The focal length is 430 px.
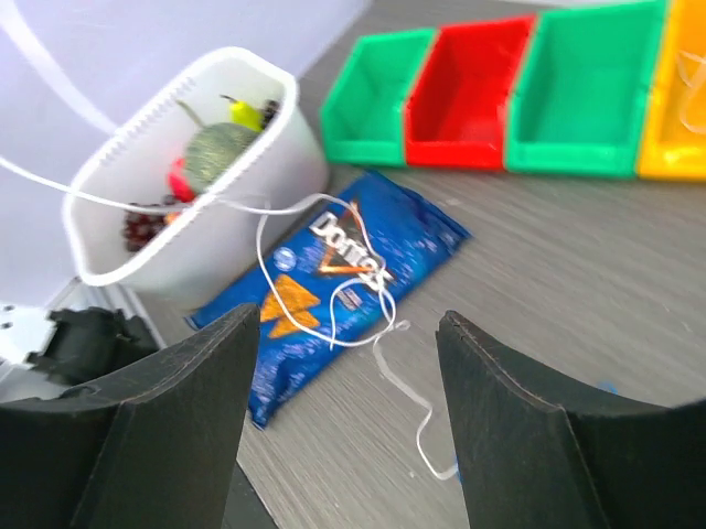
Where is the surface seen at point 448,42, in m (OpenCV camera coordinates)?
(0.118, -0.279, 0.540)

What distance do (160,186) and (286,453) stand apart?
46.2 cm

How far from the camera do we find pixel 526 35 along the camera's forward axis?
48.8 cm

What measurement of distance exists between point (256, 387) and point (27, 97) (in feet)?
1.75

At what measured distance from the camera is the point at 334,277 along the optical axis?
49.3 centimetres

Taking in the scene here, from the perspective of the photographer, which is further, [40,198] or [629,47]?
[40,198]

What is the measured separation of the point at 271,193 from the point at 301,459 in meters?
0.30

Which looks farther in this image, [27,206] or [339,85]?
[27,206]

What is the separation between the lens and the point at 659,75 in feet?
1.22

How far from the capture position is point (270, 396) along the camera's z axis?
452mm

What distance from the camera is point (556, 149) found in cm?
42.4

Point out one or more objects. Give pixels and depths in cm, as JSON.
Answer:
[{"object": "red bin", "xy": [468, 94], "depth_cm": 57.1}]

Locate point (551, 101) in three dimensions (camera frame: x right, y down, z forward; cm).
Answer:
(23.0, -19.0, 50.2)

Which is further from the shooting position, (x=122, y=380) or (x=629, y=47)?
(x=629, y=47)

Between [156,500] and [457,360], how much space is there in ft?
0.26

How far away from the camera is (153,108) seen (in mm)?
628

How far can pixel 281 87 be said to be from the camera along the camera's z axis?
0.55 metres

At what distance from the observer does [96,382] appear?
8.0 cm
